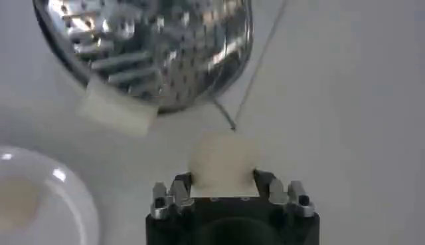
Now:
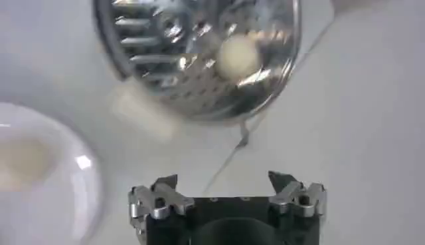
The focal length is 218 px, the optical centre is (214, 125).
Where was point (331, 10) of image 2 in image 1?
out of view
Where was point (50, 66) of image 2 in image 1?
[32, 86]
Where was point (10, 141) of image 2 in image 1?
[22, 168]
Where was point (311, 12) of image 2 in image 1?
out of view
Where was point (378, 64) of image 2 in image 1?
out of view
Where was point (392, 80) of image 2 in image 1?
out of view
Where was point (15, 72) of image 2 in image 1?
[2, 102]
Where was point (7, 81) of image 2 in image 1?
out of view
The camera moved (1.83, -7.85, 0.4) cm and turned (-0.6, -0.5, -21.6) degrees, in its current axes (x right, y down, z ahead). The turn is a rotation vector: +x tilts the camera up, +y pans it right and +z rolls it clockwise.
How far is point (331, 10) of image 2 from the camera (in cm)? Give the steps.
In image 1: out of view, so can't triangulate
Depth by eye ≈ 69.9 cm
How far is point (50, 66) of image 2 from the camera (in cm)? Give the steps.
In image 1: (32, 86)
Lens distortion: small
Without the rotation = (32, 86) rotated by (0.6, 0.5, 21.6) degrees = (62, 20)
Disparity in y = 20 − 66 = -46 px
Pixels from centre = 20 − 125 = -105 px
Depth = (focal length × move down − pixels from centre × move ahead) ÷ disparity = (218 × (-7.85) − (-105) × 0.4) ÷ (-46) = (-1711.3 − (-42)) ÷ (-46) = -1669.3 ÷ (-46) = 36.3 cm
